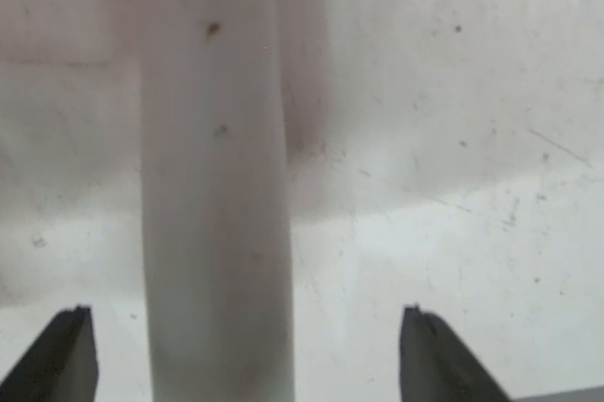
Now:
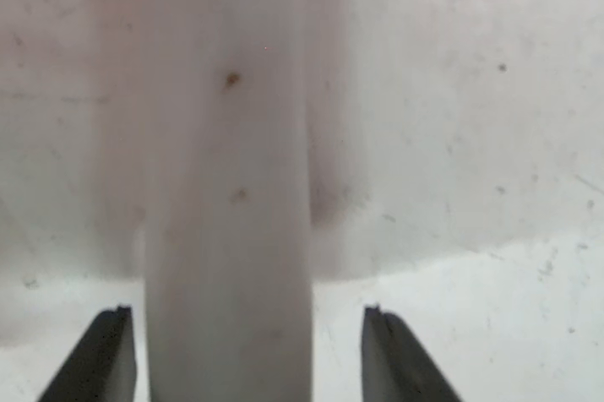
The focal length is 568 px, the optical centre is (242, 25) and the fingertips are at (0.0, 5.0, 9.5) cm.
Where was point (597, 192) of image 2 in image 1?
[551, 144]
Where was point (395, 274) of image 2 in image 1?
[372, 226]
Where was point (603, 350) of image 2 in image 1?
[567, 299]
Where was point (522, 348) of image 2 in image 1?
[493, 298]
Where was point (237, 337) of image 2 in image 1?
[220, 257]
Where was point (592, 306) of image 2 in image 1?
[554, 256]
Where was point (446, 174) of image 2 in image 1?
[413, 129]
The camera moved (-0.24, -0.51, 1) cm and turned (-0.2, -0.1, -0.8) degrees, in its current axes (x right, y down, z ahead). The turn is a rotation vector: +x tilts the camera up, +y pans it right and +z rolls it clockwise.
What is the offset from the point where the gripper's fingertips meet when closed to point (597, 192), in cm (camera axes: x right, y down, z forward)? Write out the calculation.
In image 1: (551, 144)
Lens distortion: small
Corrected for the turn = (551, 144) rotated by (0.2, 0.1, 0.8) degrees = (550, 146)
Disparity in x = 550 − 597 = -47 px
Pixels from centre = 550 − 242 = 308 px
Depth = (focal length × move right − pixels from centre × move ahead) / disparity = (568 × (-0.24) − 308 × 1) / (-47) = (-136.32 − 308) / (-47) = -444.32 / (-47) = 9.5 cm
Right of the camera ≈ 5.9 cm
Down from the camera ≈ 2.6 cm
From the fingertips = (right, down, depth) − fingertips = (5.9, 2.6, 9.5) − (0.0, 5.0, 9.5) = (5.9, -2.4, 0.0) cm
Is that point where the fingertips would close? no
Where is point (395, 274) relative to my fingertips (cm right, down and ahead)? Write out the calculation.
In image 1: (372, 226)
Lens distortion: small
Corrected for the turn = (372, 226) rotated by (0.2, 0.1, 0.8) degrees = (370, 226)
Disparity in y = 226 − 274 = -48 px
Pixels from centre = 226 − 25 = 201 px
Depth = (focal length × move down − pixels from centre × move ahead) / disparity = (568 × (-0.51) − 201 × 1) / (-48) = (-289.68 − 201) / (-48) = -490.68 / (-48) = 10.2 cm
Right of the camera ≈ 2.8 cm
Down from the camera ≈ 4.2 cm
From the fingertips = (right, down, depth) − fingertips = (2.8, 4.2, 10.2) − (0.0, 5.0, 9.5) = (2.8, -0.8, 0.7) cm
Is that point where the fingertips would close? maybe
